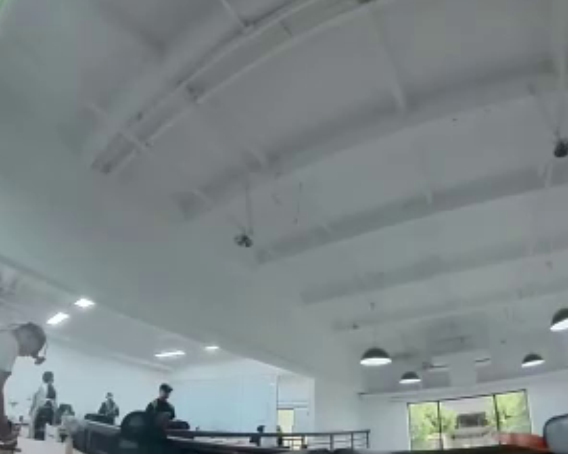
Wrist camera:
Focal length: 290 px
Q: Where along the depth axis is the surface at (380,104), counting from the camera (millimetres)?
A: ~2595 millimetres.
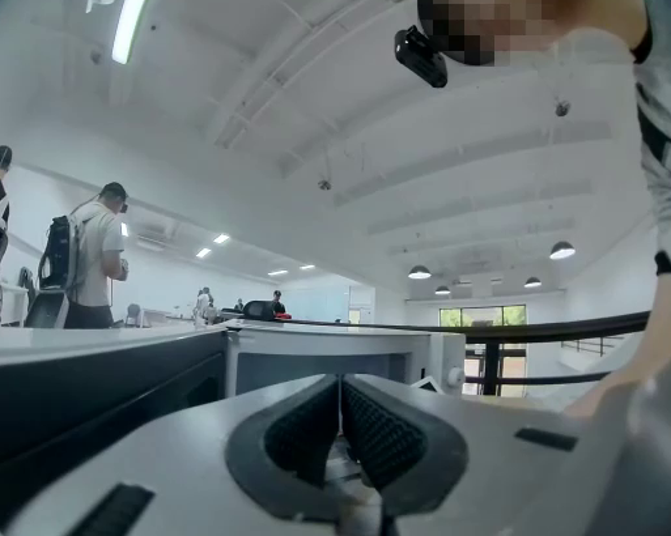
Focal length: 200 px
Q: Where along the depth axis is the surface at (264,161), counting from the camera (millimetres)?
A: ~3163 millimetres.
